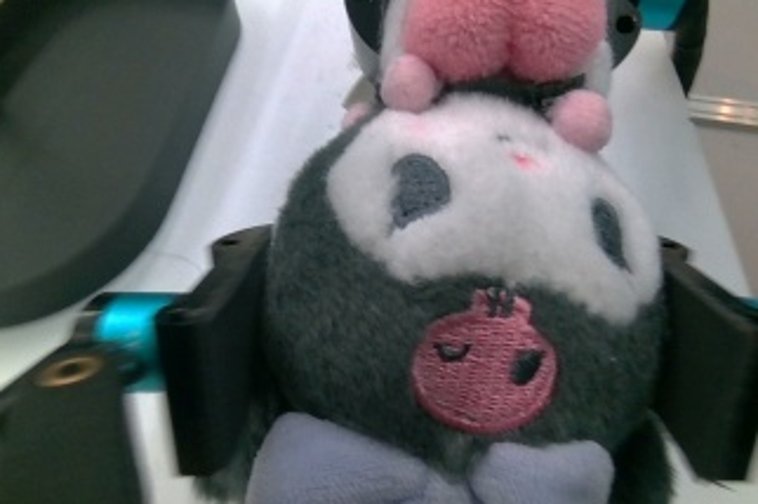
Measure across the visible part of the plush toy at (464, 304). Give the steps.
True span: about 5.3 cm
Edge pixels: (267, 304), (660, 304)
Span in pixels = 660 - 267 = 393 px
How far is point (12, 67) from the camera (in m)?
0.337
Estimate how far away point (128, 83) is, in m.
0.334
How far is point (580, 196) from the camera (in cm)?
6.4
